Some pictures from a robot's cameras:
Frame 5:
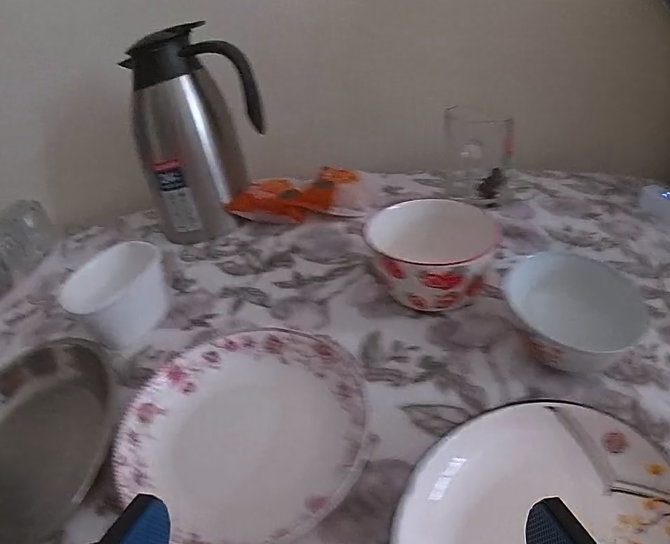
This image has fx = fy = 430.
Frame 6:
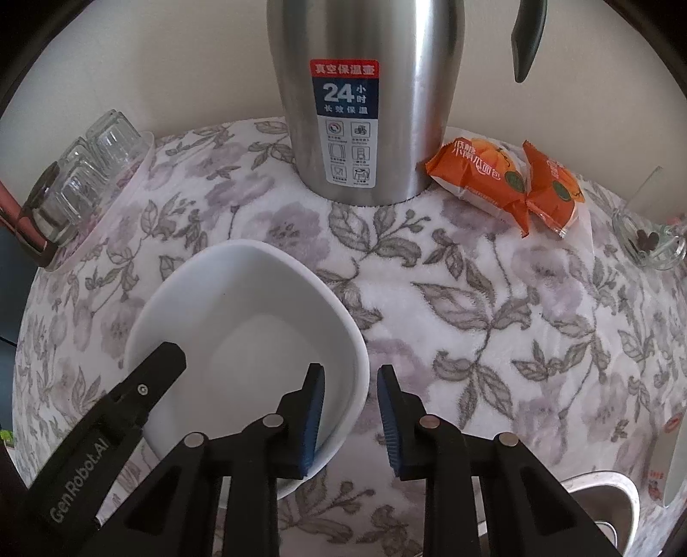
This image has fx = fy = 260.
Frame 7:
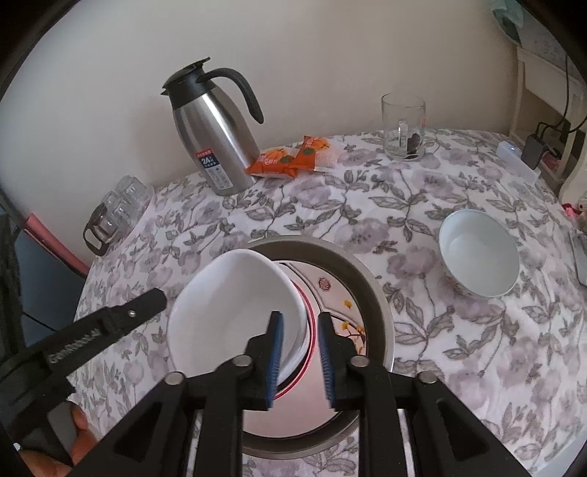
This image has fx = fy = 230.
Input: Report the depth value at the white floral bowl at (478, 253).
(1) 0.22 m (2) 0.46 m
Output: 1
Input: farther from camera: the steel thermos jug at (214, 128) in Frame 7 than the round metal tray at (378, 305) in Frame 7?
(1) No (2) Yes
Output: 2
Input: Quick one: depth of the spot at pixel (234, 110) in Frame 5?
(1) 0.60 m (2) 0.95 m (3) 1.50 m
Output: 1
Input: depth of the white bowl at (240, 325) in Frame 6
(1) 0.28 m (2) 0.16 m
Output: 2
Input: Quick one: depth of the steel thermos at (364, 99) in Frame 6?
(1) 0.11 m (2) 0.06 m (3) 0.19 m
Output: 1
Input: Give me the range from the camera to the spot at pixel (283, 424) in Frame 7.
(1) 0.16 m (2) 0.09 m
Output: 1
